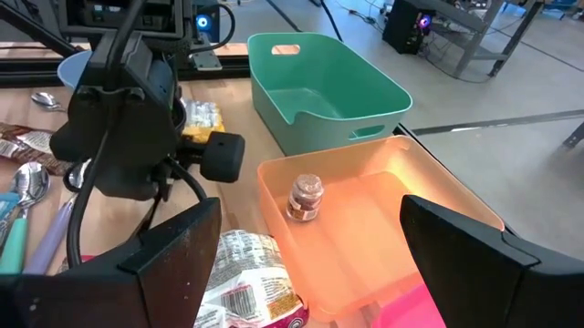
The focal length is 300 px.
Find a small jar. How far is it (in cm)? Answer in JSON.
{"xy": [305, 199], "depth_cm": 35.7}
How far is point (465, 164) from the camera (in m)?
2.008
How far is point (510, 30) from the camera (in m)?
3.455
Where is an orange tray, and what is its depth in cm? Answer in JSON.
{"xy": [349, 263], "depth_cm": 35.6}
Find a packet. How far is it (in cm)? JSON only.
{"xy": [25, 148], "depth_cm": 38.6}
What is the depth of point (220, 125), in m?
0.446
